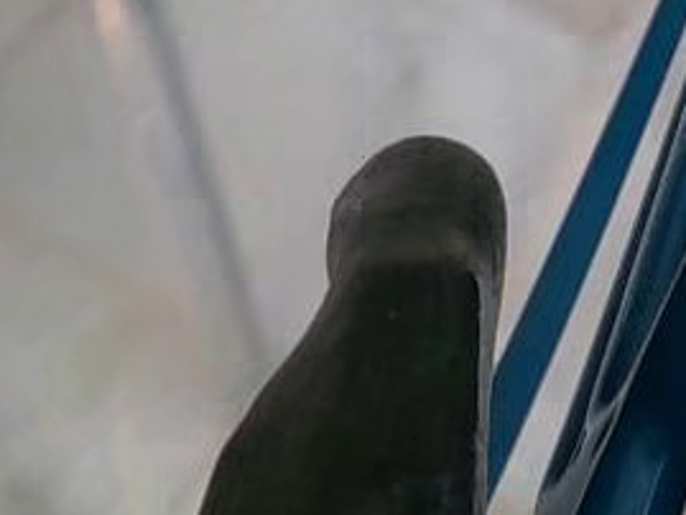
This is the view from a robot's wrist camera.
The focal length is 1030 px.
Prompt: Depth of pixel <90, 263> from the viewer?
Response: That's 24.4 in.

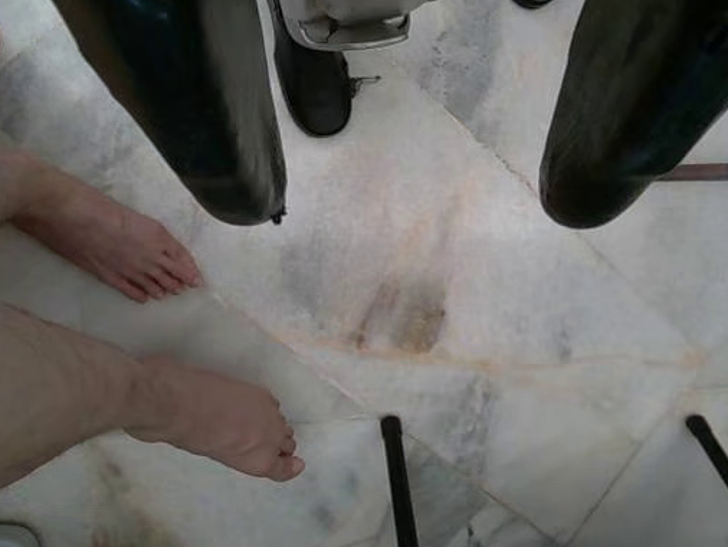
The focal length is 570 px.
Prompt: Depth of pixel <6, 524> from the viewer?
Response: That's 24.9 in.

